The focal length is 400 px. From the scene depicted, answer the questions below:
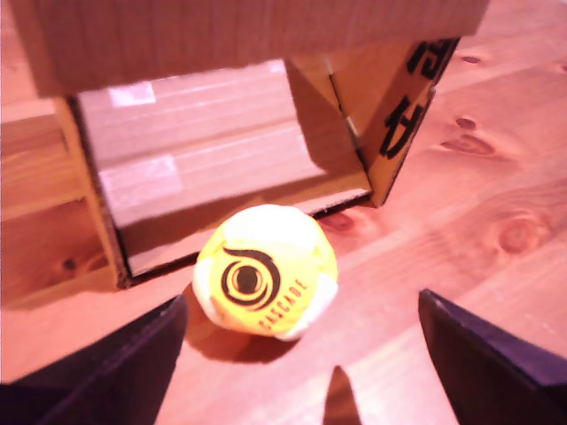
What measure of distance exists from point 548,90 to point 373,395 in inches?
12.80

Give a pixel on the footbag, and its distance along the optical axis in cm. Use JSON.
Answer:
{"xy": [263, 272], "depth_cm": 14.1}

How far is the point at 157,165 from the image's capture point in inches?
7.43

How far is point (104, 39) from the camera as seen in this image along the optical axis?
96mm

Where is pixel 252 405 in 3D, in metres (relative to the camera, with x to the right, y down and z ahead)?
(-0.013, 0.074, 0.156)

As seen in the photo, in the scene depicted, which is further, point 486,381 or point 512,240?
point 512,240

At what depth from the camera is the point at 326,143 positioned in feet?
0.73

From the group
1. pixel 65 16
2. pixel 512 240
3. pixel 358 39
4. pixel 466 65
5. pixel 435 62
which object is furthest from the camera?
pixel 466 65

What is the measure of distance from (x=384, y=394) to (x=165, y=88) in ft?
0.56

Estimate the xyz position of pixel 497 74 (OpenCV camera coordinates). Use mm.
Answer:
(187, -125, 357)

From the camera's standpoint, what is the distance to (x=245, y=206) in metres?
0.20

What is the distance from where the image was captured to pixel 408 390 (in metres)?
0.17

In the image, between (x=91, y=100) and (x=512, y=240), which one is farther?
(x=512, y=240)

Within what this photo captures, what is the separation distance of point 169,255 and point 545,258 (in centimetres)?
20.3

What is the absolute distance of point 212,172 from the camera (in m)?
0.20

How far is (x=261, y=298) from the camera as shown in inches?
5.56

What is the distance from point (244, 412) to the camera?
0.15 m

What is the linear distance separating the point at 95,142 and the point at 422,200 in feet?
0.59
